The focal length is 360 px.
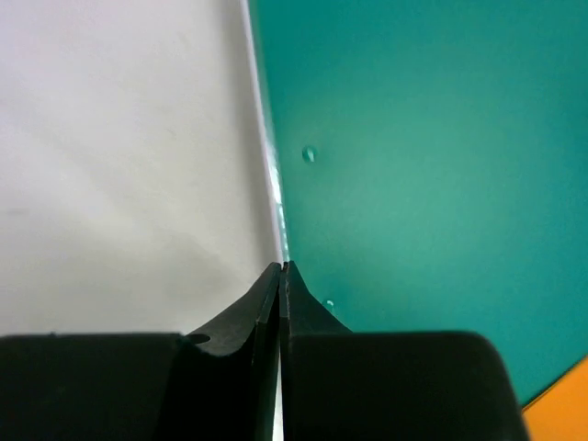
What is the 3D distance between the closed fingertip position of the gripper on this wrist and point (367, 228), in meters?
0.088

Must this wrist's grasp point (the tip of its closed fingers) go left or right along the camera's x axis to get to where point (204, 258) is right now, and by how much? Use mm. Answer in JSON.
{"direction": "left", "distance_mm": 47}

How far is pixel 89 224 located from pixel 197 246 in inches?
2.35

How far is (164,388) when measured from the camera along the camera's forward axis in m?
0.031

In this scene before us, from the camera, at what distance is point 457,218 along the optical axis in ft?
0.743

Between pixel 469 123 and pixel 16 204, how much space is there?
265 millimetres

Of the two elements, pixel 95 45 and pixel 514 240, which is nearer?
pixel 95 45

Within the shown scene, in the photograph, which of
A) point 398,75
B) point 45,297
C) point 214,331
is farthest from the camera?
point 398,75

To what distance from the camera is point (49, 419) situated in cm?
3.0

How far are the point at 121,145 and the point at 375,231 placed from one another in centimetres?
15.4

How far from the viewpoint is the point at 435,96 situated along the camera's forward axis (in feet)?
0.729

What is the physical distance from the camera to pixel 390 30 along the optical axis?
0.217 meters

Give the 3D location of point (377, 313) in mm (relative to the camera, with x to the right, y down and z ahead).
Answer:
(50, 55, 222)

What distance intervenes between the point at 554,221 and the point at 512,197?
34 mm

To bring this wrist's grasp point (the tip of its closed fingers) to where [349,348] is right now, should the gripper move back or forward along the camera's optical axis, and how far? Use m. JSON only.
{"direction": "back", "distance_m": 0.116}

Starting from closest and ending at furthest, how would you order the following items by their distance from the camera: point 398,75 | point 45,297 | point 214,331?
1. point 214,331
2. point 45,297
3. point 398,75

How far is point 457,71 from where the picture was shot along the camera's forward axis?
223 mm

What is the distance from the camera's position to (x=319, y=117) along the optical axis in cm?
21.5

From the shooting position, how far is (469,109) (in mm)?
225

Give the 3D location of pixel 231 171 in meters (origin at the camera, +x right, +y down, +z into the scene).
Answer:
(-0.038, -0.030, 0.212)

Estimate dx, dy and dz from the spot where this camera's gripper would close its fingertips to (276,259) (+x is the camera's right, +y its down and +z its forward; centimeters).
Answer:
(-0.6, 0.2, 6.7)

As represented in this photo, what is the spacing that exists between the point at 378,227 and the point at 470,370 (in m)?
0.193

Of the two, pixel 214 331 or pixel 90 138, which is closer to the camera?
pixel 214 331

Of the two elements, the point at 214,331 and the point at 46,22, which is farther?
the point at 46,22

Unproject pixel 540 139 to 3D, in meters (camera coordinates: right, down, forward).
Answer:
(0.158, -0.054, 0.232)

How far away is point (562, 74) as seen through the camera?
23.2 cm

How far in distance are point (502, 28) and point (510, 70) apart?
0.027m
